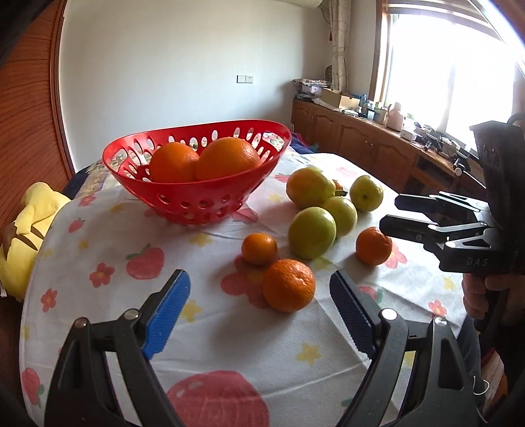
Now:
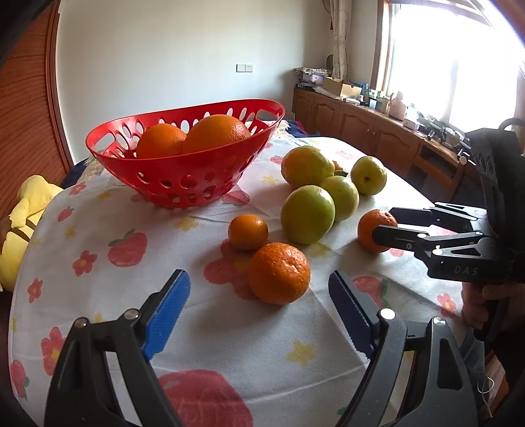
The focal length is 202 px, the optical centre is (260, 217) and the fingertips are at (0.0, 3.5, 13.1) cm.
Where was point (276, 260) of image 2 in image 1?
[287, 274]
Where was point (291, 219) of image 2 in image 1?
[297, 236]
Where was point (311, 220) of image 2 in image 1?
[315, 236]
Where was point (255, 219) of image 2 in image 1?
[266, 237]
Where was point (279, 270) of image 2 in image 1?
[290, 283]
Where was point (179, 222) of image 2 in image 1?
[194, 238]
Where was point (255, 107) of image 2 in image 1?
[261, 128]
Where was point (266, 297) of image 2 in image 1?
[278, 306]
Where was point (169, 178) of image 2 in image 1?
[188, 200]
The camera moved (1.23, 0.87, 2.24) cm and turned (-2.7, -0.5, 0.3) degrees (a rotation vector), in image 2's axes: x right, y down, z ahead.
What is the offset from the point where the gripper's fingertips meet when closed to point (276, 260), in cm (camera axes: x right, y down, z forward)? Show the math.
Same point in image 1: (287, 274)
Lens distortion: too large to triangulate
Depth: about 13.0 cm
Right of the camera = (x - centre x) * depth / focal length = (276 - 260) * 13.0 / 202 = 1.0 cm
Down from the camera = (y - centre y) * depth / focal length = (260 - 217) * 13.0 / 202 = 2.8 cm
From the fingertips = (right, down, depth) - fingertips = (1.0, 2.8, 13.0) - (0.0, 3.5, 13.1) = (1.0, -0.7, -0.1) cm
Between the fingers? yes
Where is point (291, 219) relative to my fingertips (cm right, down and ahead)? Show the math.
Same point in image 1: (297, 236)
Lens distortion: small
With the camera's turn undone = (297, 236) rotated by (2.7, 0.5, -0.3) degrees = (299, 226)
Disparity in x = 299 - 291 = 8 px, too small to triangulate
Depth: about 17.6 cm
Right of the camera = (x - centre x) * depth / focal length = (291 - 260) * 17.6 / 202 = 2.7 cm
Down from the camera = (y - centre y) * depth / focal length = (219 - 217) * 17.6 / 202 = 0.2 cm
From the fingertips = (right, down, depth) - fingertips = (2.7, 0.2, 17.6) - (0.0, 3.5, 13.1) = (2.7, -3.3, 4.5) cm
Between the fingers? no
